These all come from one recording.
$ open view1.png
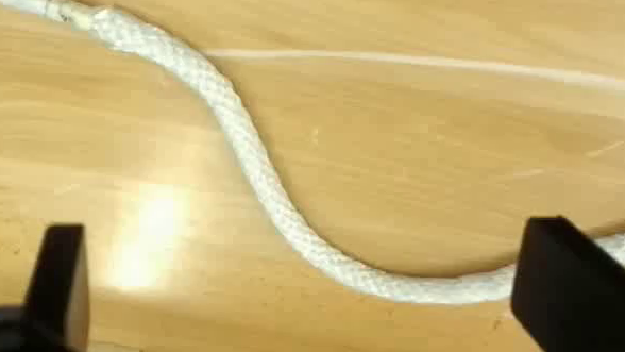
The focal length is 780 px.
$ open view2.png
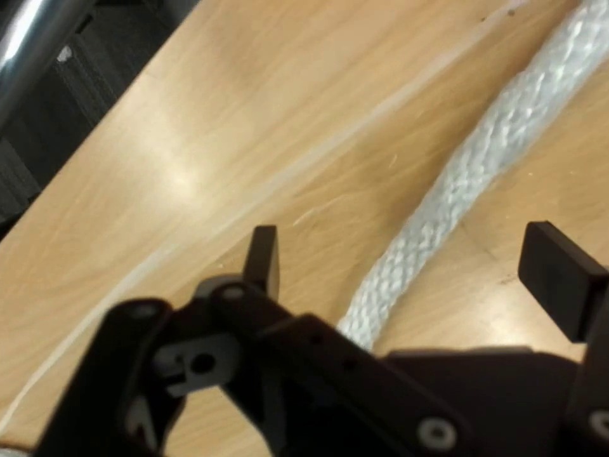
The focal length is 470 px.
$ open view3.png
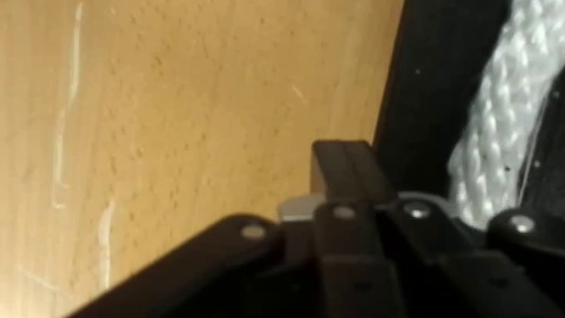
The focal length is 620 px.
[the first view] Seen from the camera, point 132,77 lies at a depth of 43 cm.
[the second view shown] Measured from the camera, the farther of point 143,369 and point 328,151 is point 328,151.
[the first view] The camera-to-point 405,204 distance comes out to 47 cm.
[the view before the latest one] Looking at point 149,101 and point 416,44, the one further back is point 149,101.
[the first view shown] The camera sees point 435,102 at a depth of 43 cm.
